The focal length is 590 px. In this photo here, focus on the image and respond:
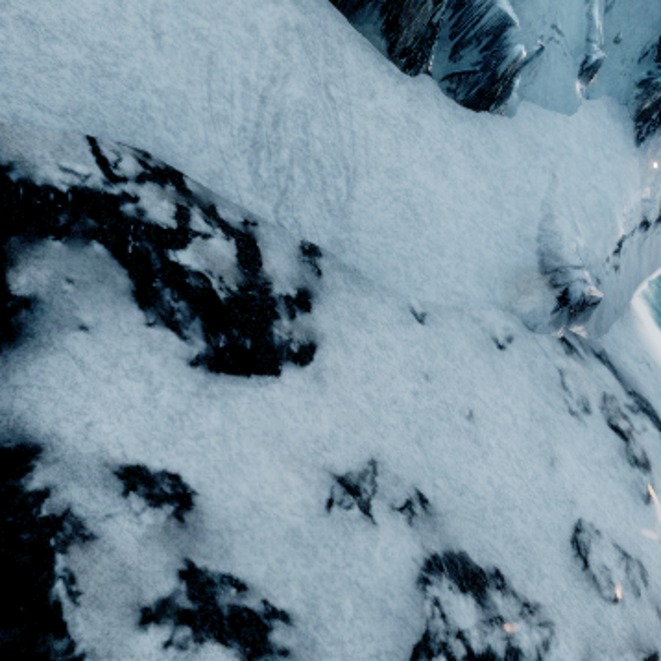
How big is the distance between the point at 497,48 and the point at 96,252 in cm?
554

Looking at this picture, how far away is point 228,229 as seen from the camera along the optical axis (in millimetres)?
5067

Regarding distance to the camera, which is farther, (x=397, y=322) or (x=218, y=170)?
(x=397, y=322)

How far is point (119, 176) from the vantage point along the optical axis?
182 inches

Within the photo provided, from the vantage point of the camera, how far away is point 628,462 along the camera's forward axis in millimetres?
6845

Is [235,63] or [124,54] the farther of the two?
[235,63]

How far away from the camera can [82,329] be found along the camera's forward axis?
4.05m

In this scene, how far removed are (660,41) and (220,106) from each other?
29.5 ft

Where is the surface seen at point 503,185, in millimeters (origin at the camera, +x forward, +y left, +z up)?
(7914, -2384, 1954)

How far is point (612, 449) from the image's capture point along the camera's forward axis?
268 inches

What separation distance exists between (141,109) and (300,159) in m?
1.45

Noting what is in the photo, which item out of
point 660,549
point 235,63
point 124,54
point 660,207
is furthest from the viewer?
point 660,207

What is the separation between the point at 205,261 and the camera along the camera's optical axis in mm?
4715

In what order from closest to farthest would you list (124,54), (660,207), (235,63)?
(124,54), (235,63), (660,207)

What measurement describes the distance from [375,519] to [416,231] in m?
3.43

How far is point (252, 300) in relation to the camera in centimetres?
482

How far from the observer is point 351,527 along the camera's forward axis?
419 centimetres

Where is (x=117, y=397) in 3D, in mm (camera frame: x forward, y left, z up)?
(3922, 1287, -439)

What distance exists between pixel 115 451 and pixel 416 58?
5498 mm

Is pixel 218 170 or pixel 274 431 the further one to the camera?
pixel 218 170

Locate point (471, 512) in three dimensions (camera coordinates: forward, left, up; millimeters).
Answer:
(5068, -1280, -1641)

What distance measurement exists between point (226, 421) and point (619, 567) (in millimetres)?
4374

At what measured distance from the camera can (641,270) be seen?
38.5 feet
